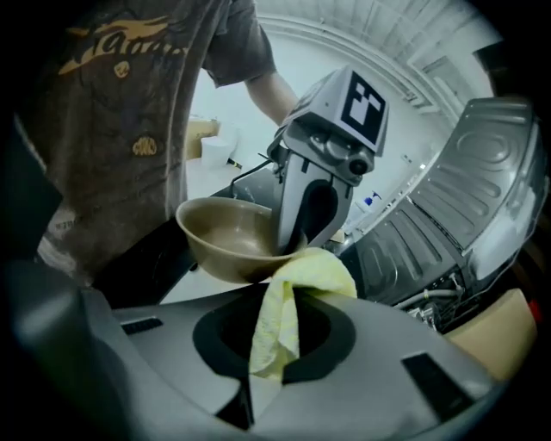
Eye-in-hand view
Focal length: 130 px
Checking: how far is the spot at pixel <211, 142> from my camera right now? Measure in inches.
I'd say 73.0in.
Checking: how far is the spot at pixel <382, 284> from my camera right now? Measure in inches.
I'd say 18.4in.
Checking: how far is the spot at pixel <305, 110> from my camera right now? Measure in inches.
I'd say 3.1in.
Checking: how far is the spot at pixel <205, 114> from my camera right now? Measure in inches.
I'd say 76.5in.
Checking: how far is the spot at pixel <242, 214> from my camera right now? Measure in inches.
I'd say 6.0in.
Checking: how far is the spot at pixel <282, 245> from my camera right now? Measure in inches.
I'd say 4.6in.
